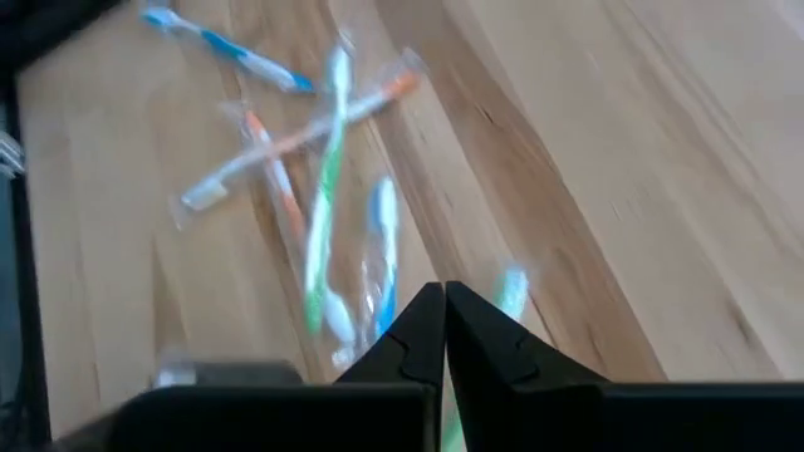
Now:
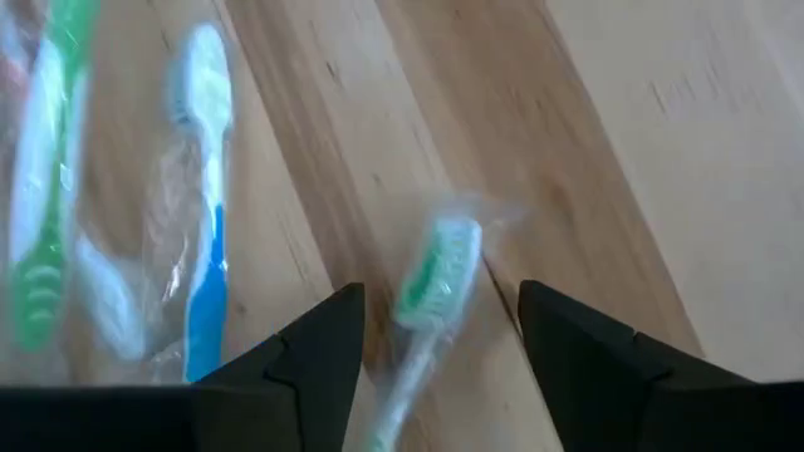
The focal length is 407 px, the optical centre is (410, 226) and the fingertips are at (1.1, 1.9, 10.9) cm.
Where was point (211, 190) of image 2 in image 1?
[392, 259]
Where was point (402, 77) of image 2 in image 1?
[484, 201]
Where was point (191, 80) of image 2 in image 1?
[381, 205]
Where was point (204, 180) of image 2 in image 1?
[387, 254]
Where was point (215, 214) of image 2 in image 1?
[394, 271]
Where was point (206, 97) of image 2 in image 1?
[388, 212]
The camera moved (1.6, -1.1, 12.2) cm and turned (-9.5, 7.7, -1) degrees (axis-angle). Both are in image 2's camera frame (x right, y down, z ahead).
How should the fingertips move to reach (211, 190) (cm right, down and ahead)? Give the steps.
In image 1: (392, 259)
Lens distortion: small
With the camera's turn undone = (392, 259) rotated by (9.5, -7.7, 1) degrees = (336, 190)
Shift in x = 336 − 211 = 125 px
Pixels from centre = 336 − 410 = -74 px
Depth = (focal length × move right − pixels from centre × move ahead) / shift = (407 × 1.6 − (-74) × 12.2) / 125 = (651.2 − (-902.8)) / 125 = 1554 / 125 = 12.4 cm
Right of the camera = (x − centre x) × depth / focal length = (211 − 410) × 12.4 / 407 = -6.1 cm
Down from the camera = (y − centre y) × depth / focal length = (190 − 226) × 12.4 / 407 = -1.1 cm
Offset = (right, down, depth) − fingertips = (-6.1, -1.1, 12.4) − (1.1, 1.9, 10.9) = (-7.2, -3.0, 1.5) cm
Would closing now pinch that exact spot? no
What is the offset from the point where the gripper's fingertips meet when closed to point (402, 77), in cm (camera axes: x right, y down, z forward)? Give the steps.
In image 1: (484, 201)
Lens distortion: small
With the camera's turn undone = (484, 201) rotated by (9.5, -7.7, 1) degrees = (431, 134)
Shift in y = 134 − 77 = 57 px
Pixels from centre = 134 − 226 = -92 px
Depth = (focal length × move down − pixels from centre × move ahead) / shift = (407 × (-1.1) − (-92) × 12.2) / 57 = (-447.7 − (-1122.4)) / 57 = 674.7 / 57 = 11.8 cm
Right of the camera = (x − centre x) × depth / focal length = (402 − 410) × 11.8 / 407 = -0.2 cm
Down from the camera = (y − centre y) × depth / focal length = (77 − 226) × 11.8 / 407 = -4.3 cm
Offset = (right, down, depth) − fingertips = (-0.2, -4.3, 11.8) − (1.1, 1.9, 10.9) = (-1.3, -6.2, 0.9) cm
Would closing now pinch that exact spot? no
